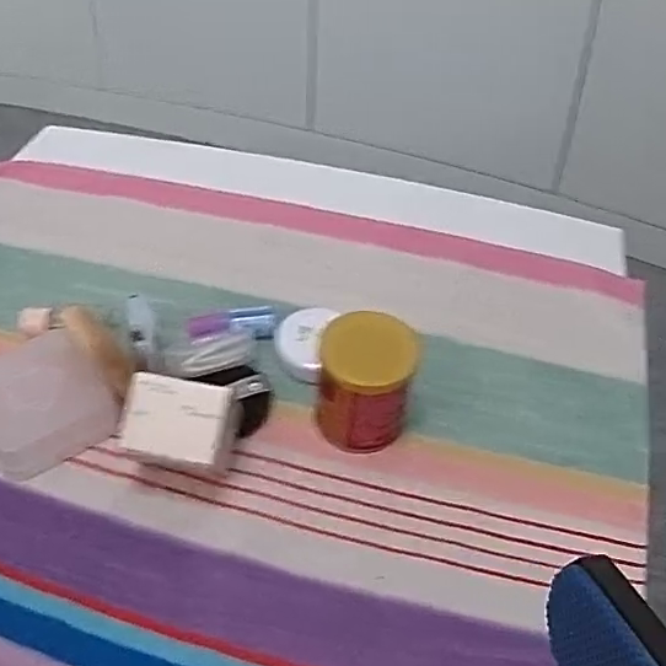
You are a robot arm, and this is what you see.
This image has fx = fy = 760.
width of the yellow-lidded jar	5 cm
the yellow-lidded jar major axis length	8 cm
